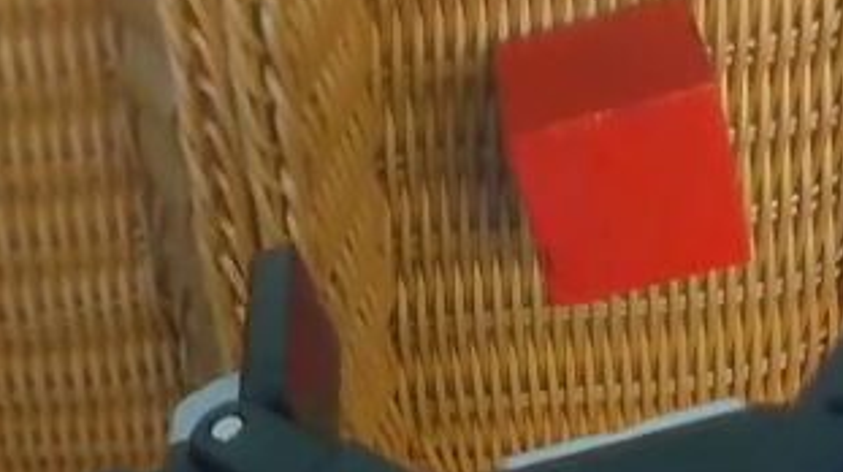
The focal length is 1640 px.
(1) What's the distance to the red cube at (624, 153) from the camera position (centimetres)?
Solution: Its depth is about 38.3 cm.
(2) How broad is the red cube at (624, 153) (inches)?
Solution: I'd estimate 2.0 in.
